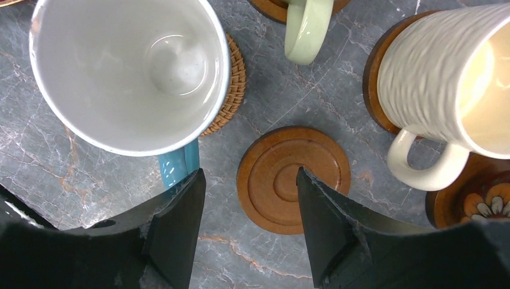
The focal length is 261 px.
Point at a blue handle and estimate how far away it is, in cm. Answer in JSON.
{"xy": [174, 166], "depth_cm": 14.3}
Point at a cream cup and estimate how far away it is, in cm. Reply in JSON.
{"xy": [442, 72], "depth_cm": 15.5}
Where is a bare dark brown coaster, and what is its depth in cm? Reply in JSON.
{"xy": [282, 174], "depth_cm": 24.6}
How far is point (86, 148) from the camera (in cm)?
22.9
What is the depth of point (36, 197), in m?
0.237
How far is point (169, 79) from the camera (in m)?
0.202
